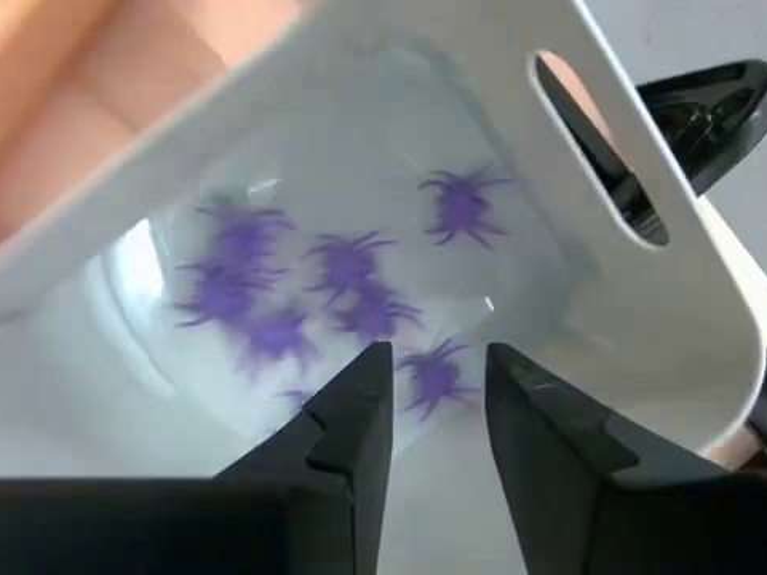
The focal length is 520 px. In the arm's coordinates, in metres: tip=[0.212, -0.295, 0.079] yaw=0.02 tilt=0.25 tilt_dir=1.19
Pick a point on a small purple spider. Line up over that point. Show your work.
Small purple spider: pixel (349, 254)
Spot straight below the gripper: (408, 308)
Offset right in the picture: about -0.021 m
Offset up in the picture: about 0.019 m
Picture right, in the arm's axes = (cos(yaw), sin(yaw)) = (cos(0.02), sin(0.02)) = (1.000, 0.020)
Picture up, in the arm's axes = (-sin(yaw), cos(yaw)) = (-0.020, 1.000)
Move = offset right * picture right + offset up * picture up = -0.021 * (1.000, 0.020) + 0.019 * (-0.020, 1.000) = (-0.021, 0.019) m
Goal = tip + move = (0.212, -0.295) + (-0.021, 0.019) = (0.191, -0.276) m
Distance to move = sqrt((-0.021)^2 + 0.019^2) = 0.028 m
Lined up already (within 0.02 m)? 0.028 >= 0.02, so no
